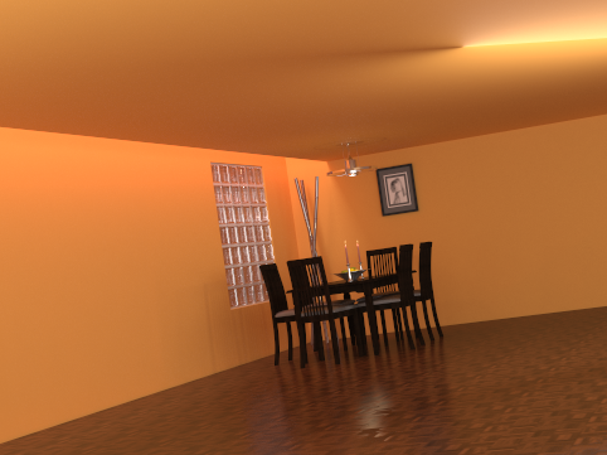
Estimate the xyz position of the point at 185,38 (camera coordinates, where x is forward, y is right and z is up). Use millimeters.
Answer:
(4527, -467, 756)

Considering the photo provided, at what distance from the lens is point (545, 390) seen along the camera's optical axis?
5.24 meters

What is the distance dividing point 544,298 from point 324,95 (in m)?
4.38

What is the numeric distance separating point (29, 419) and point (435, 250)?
478 centimetres

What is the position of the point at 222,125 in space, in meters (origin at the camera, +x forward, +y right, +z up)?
(7.26, -0.52, 0.66)

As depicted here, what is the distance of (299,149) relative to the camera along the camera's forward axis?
30.7 feet

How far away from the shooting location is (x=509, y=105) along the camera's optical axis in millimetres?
8207

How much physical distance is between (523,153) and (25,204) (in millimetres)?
4891

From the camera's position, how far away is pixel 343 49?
5.19m

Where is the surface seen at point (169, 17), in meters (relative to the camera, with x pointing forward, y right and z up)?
(4.13, -0.49, 0.77)

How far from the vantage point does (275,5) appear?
4.15 metres

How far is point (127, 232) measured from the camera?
8.06m

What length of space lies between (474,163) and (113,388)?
4.28 metres

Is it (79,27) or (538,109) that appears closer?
(79,27)

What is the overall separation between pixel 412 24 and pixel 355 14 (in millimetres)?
428

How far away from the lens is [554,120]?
979cm

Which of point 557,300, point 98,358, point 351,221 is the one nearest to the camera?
point 98,358

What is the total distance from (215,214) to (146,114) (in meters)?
3.09

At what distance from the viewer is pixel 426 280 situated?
9161 millimetres

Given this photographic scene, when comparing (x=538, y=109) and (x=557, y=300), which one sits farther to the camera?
(x=557, y=300)

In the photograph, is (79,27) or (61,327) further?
(61,327)

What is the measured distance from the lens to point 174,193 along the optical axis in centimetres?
879

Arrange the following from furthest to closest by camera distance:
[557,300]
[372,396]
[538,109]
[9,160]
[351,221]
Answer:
[351,221]
[557,300]
[538,109]
[9,160]
[372,396]
